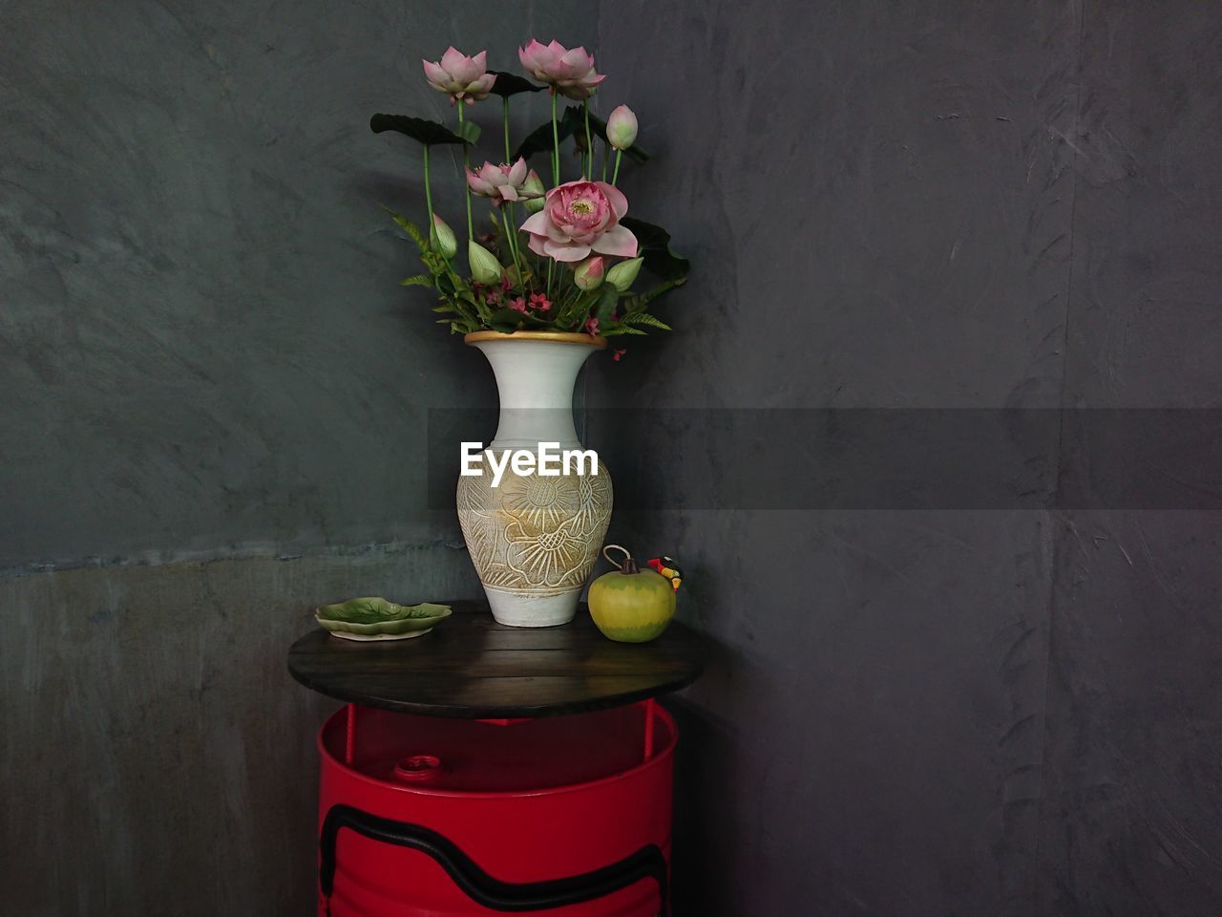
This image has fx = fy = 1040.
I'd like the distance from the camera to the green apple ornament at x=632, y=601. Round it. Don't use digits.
One hundred fifty-seven centimetres.
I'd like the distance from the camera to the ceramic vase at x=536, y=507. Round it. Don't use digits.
One hundred sixty centimetres.
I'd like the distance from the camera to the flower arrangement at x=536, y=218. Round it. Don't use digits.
One hundred fifty-five centimetres.
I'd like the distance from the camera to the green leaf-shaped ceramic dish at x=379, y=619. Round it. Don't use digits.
One hundred sixty-eight centimetres.
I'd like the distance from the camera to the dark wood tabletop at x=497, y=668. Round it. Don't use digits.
One hundred forty-seven centimetres.
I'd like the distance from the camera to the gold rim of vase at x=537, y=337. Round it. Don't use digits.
One hundred sixty-two centimetres.
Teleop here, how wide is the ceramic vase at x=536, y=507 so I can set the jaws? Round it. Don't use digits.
Twenty-four centimetres.
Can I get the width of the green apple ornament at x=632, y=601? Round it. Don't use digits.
Fifteen centimetres.
